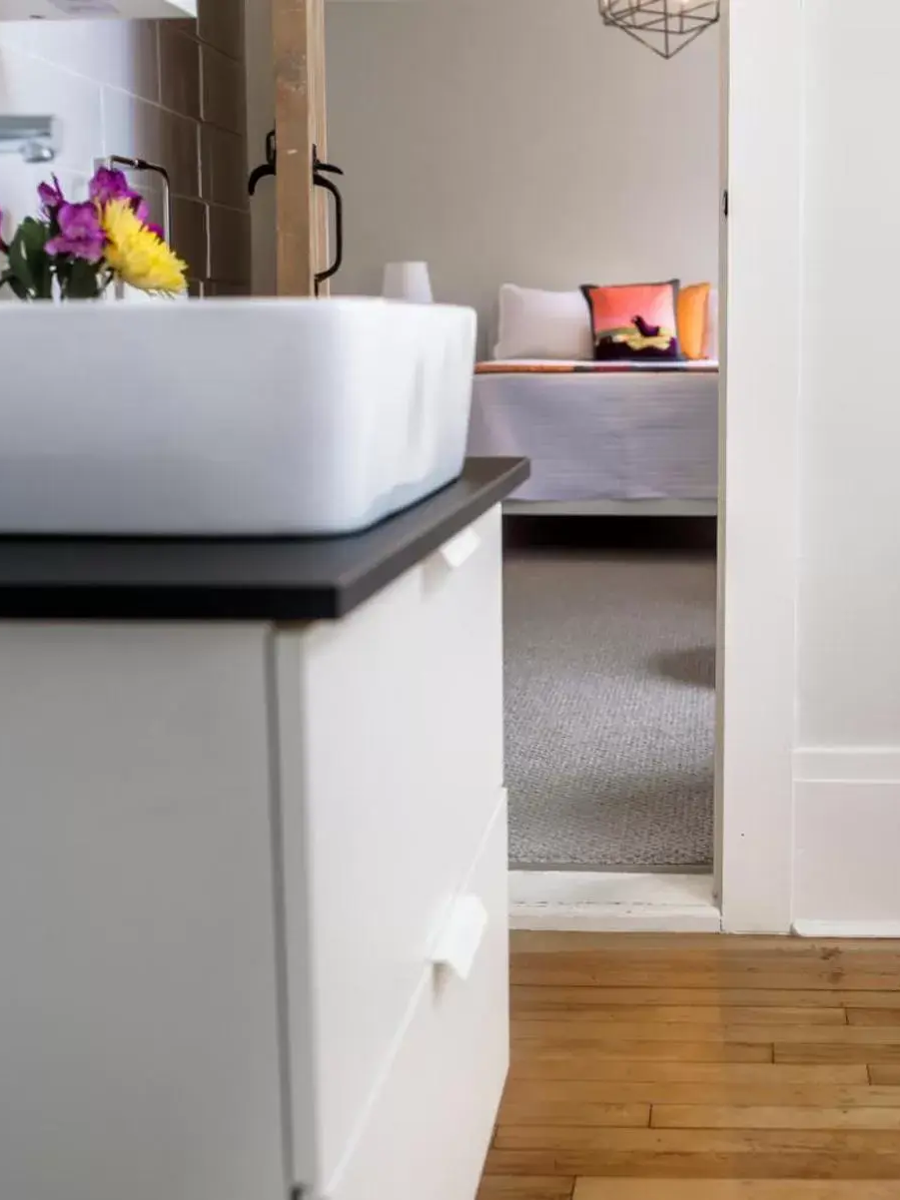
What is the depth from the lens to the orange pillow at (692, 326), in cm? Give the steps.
Opposite edges: (694, 283), (693, 361)
Physical span parallel to the image plane ≈ 36.0 cm
Apparent span = sqrt((694 - 693)^2 + (361 - 283)^2) = 78 px
Focal length ≈ 1590 px
Depth = focal length * physical span / apparent span = 1590 * 36.0 / 78 = 733.8 cm
